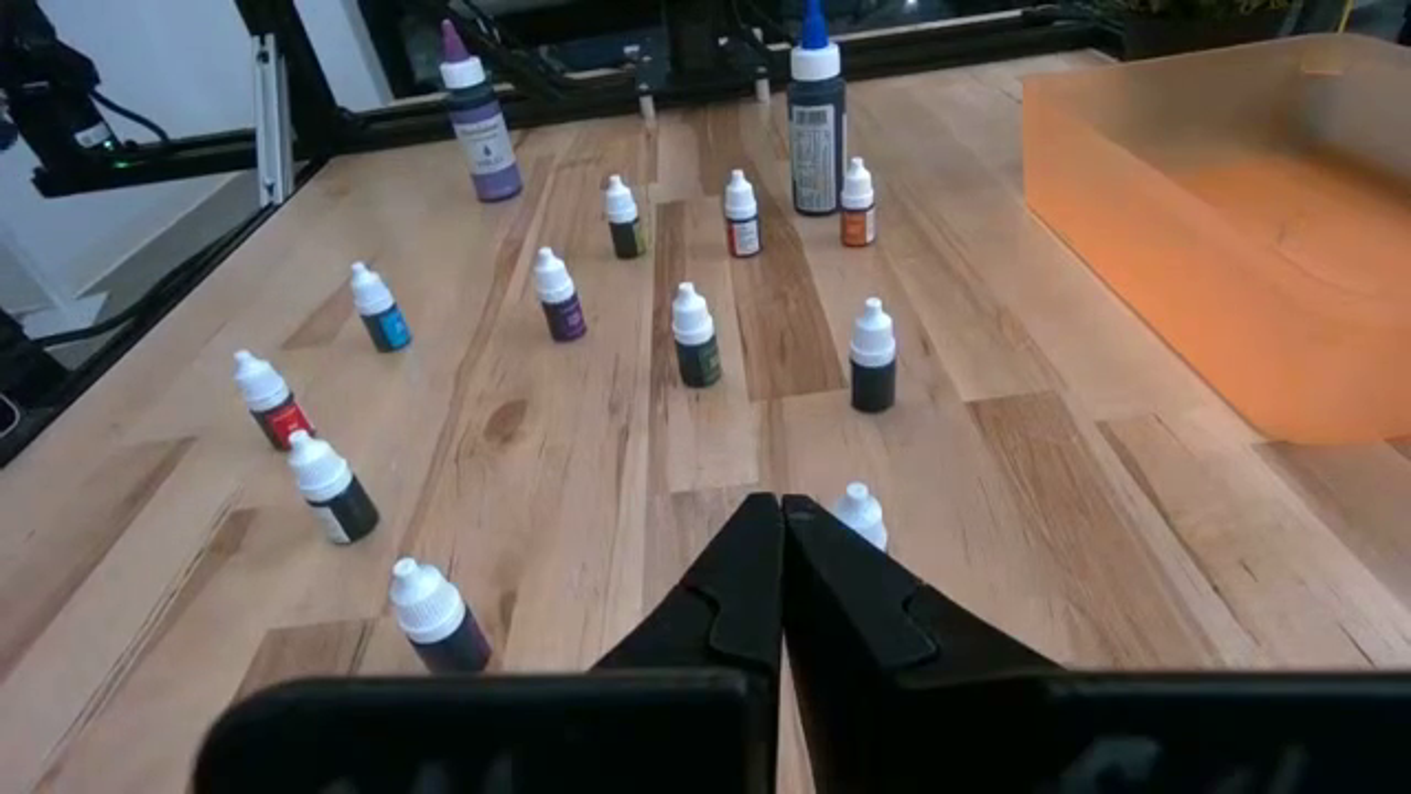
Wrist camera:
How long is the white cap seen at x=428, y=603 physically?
~2.4 cm
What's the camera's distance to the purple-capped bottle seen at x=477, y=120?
~50.7 cm
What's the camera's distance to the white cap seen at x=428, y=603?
~20.2 cm
